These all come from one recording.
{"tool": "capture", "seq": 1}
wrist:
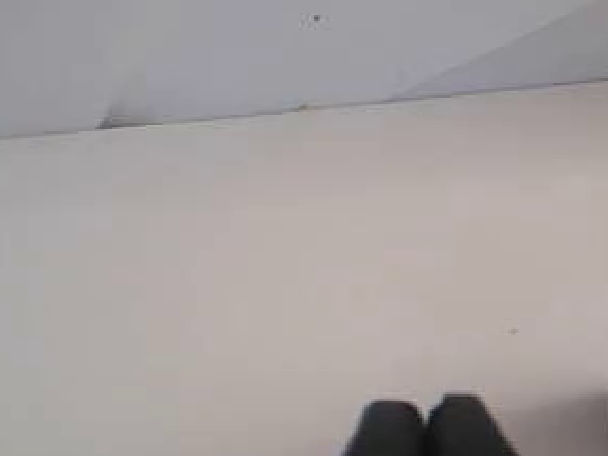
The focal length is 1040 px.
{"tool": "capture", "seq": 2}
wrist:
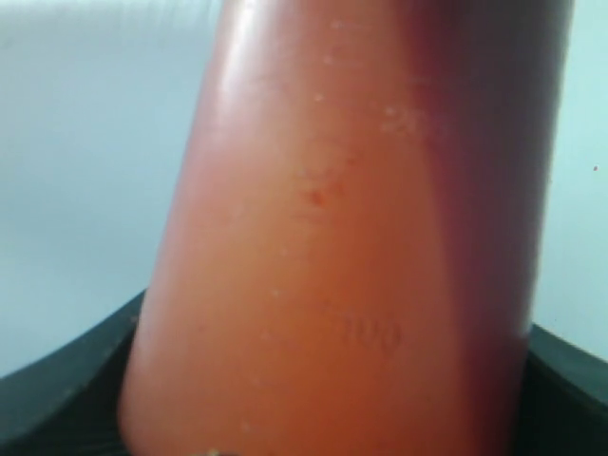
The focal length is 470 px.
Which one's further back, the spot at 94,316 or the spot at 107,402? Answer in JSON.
{"result": "spot at 94,316"}

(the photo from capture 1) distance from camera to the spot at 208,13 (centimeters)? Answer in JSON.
{"result_cm": 67.2}

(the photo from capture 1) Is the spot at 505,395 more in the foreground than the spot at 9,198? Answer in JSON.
{"result": true}

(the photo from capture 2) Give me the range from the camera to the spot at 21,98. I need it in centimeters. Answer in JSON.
{"result_cm": 29.6}

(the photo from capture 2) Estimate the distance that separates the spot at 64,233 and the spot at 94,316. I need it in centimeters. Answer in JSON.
{"result_cm": 5.6}

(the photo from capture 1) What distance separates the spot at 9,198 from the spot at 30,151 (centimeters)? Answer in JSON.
{"result_cm": 6.6}

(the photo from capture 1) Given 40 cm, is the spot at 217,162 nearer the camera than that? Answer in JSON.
{"result": false}

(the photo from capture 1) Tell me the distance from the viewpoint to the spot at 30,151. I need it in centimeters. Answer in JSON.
{"result_cm": 69.9}

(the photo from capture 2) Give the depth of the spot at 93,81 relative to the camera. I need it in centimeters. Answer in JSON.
{"result_cm": 29.8}

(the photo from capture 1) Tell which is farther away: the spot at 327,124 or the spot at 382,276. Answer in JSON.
{"result": "spot at 327,124"}

